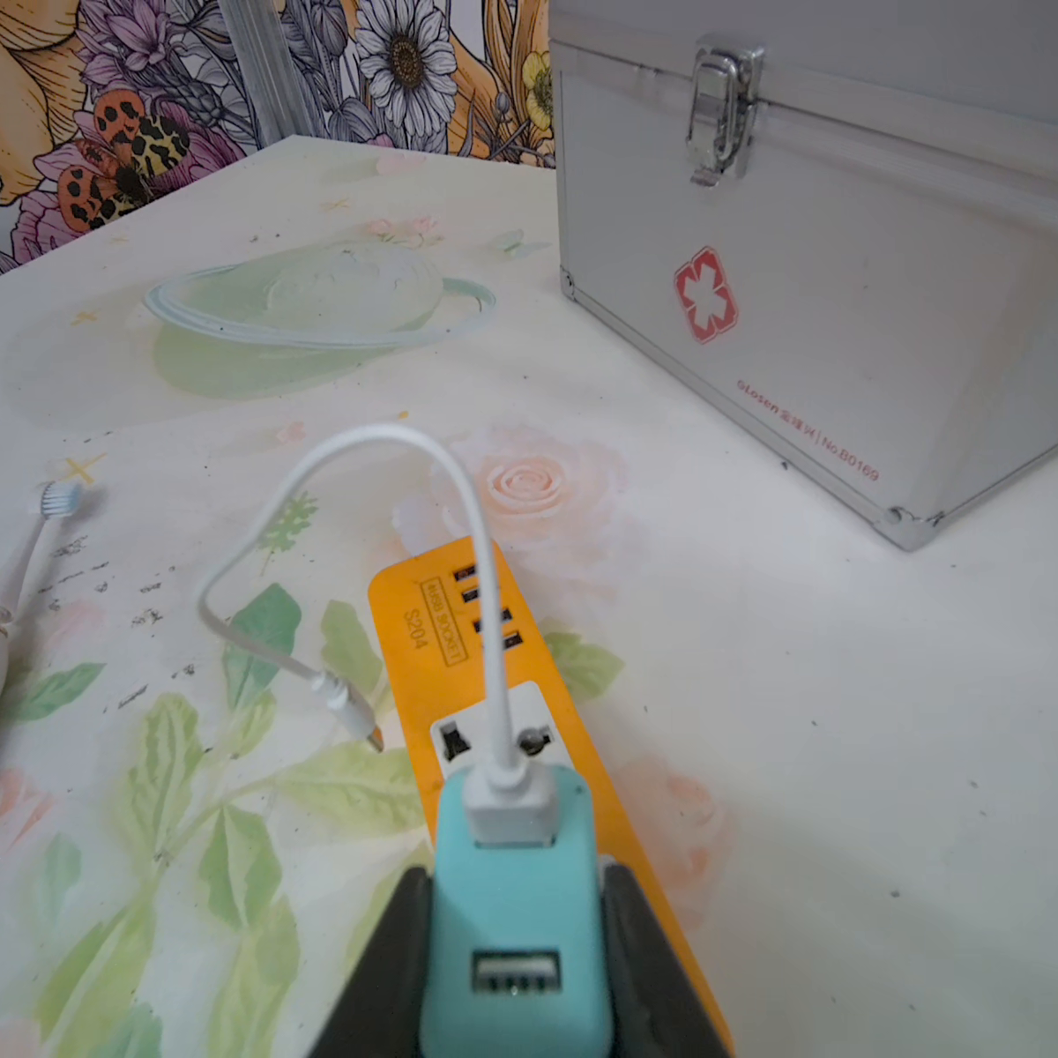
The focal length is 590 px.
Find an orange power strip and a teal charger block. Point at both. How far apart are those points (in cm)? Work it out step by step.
Orange power strip: at (421, 592), depth ≈ 19.9 cm
Teal charger block: at (516, 967), depth ≈ 7.2 cm
Offset across the image ≈ 4.6 cm
Depth offset = 19.9 - 7.2 = 12.7 cm
Distance = √(offset across the image² + depth offset²) = √(4.6² + 12.7²) = 13.5 cm
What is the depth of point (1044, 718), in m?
0.184
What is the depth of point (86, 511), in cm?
29.8
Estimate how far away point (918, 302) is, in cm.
18.6
